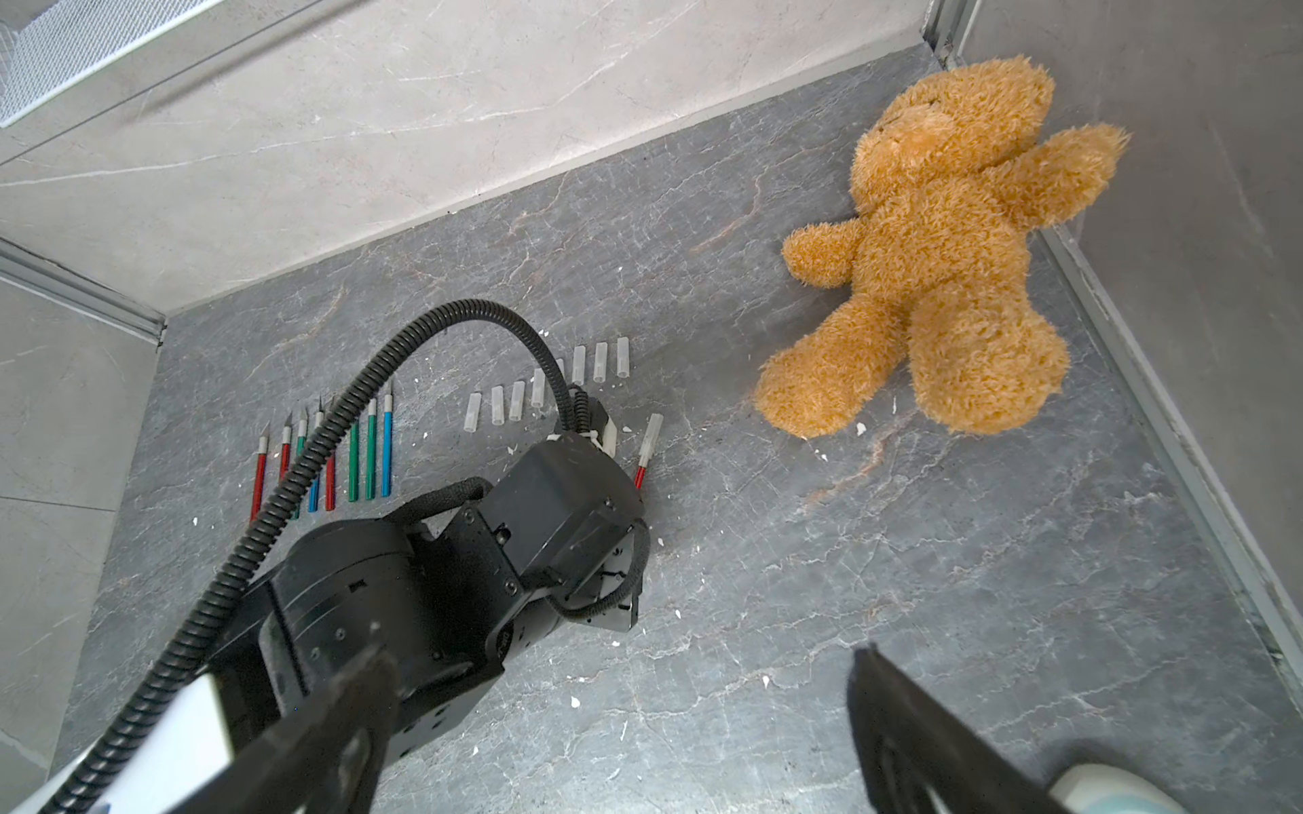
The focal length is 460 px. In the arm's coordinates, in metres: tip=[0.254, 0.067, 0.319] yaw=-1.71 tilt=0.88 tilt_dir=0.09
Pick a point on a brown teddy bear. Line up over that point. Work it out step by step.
Brown teddy bear: pixel (957, 184)
Spot straight below the gripper: (728, 622)
Offset right in the image: about 0.197 m
Offset up in the image: about 0.288 m
Image right, in the arm's axes = (cos(yaw), sin(yaw)) = (cos(-1.71), sin(-1.71)) = (-0.139, -0.990)
Image up, in the arm's axes = (-sin(yaw), cos(yaw)) = (0.990, -0.139)
Move = offset right * image right + offset up * image up = 0.197 * (-0.139, -0.990) + 0.288 * (0.990, -0.139) = (0.258, -0.235) m
Target = tip + move = (0.254, 0.067) + (0.258, -0.235) = (0.512, -0.168) m
Length of the move = sqrt(0.258^2 + (-0.235)^2) = 0.349 m
Lined up already (within 0.02 m)? 0.349 >= 0.02, so no
